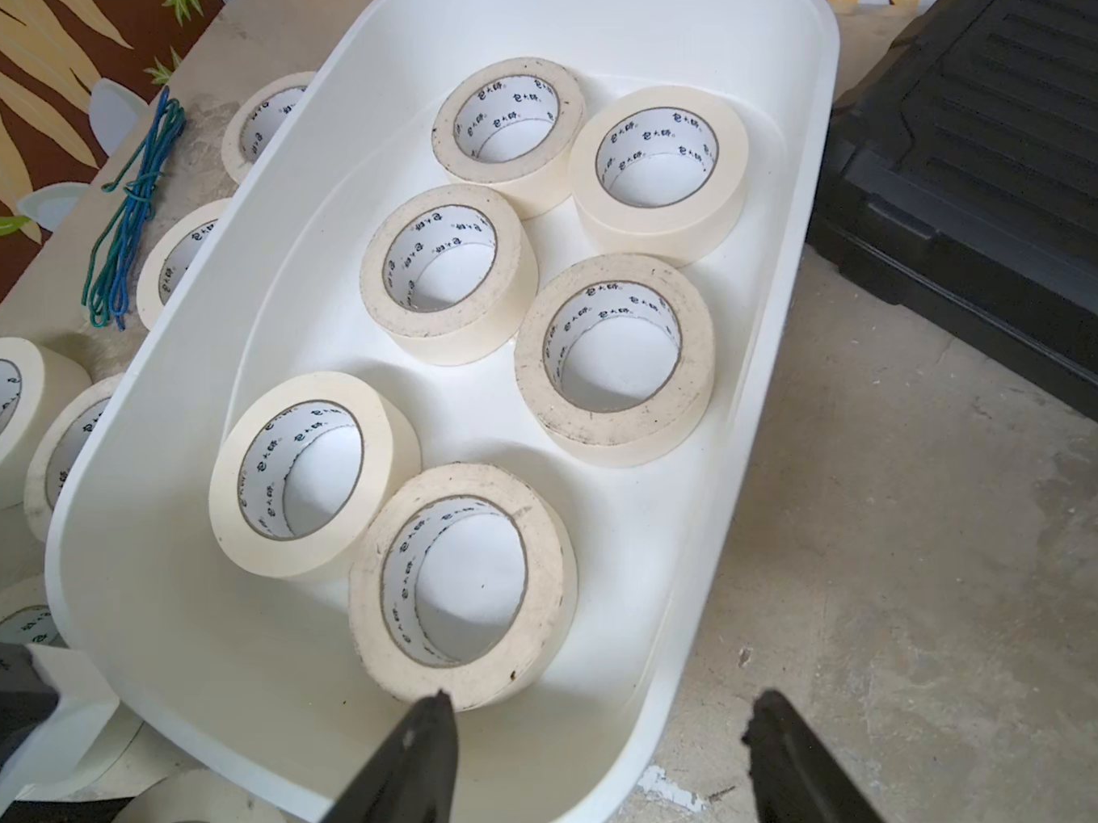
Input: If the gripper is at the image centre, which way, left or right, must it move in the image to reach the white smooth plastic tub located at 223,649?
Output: left
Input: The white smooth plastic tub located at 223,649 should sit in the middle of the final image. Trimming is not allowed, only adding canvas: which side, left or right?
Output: left
